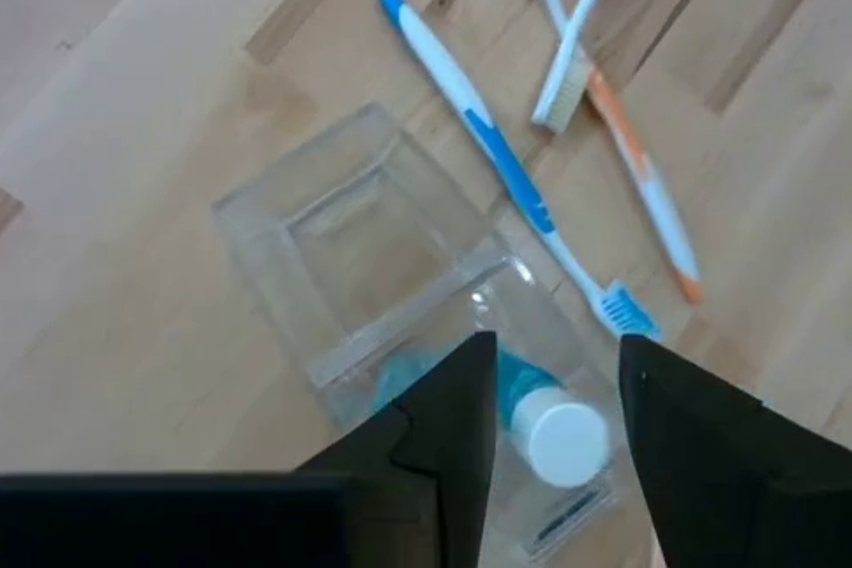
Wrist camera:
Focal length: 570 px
Would you say the blue toothpaste tube at (560, 433) is less than 33mm from the gripper's fingertips? Return a boolean. False
